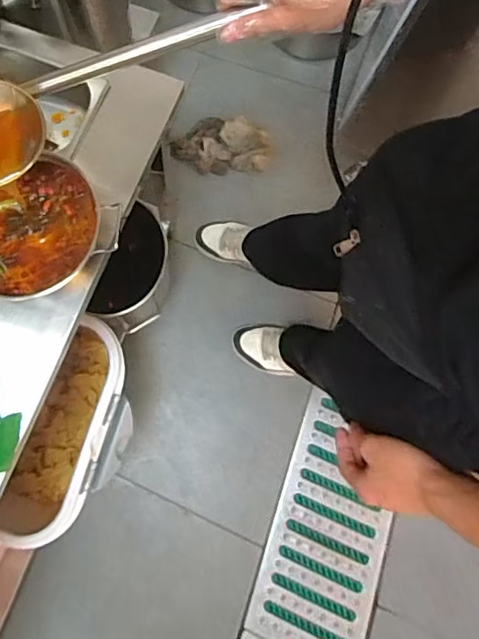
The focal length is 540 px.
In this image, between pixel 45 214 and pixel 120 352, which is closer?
pixel 45 214

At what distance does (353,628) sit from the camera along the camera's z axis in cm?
143.1

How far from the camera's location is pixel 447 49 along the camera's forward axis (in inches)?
57.96

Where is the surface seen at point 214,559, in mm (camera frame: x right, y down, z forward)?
(-85, 507, 1420)

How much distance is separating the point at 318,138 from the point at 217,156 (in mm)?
277

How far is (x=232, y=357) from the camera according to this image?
1.45 m

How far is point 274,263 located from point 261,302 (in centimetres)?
14.9

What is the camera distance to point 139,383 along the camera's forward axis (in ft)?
4.60

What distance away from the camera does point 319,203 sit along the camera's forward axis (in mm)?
1429

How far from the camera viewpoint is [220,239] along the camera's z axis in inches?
55.42

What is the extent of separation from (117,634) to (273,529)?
408 millimetres

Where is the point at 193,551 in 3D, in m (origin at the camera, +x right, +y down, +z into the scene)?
(-0.132, 0.494, 1.414)

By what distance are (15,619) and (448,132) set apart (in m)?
1.33

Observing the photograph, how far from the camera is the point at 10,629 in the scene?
4.259ft

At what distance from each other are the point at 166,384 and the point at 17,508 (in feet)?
1.51

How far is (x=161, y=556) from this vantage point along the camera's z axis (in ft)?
4.59

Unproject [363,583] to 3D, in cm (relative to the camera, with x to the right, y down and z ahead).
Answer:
(23.9, 53.2, 143.9)

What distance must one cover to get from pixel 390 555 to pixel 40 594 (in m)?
0.78

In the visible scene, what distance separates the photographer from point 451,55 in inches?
58.42
